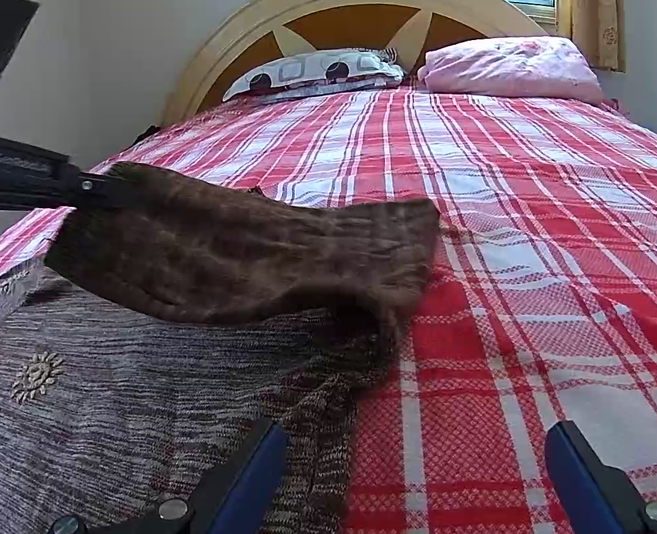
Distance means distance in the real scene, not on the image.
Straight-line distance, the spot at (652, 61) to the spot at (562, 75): 0.90 metres.
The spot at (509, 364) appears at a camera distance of 0.17 metres.
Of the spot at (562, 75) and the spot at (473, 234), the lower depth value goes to the spot at (473, 234).
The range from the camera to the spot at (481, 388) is 0.16 metres.
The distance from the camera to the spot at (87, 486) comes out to 0.15 metres.
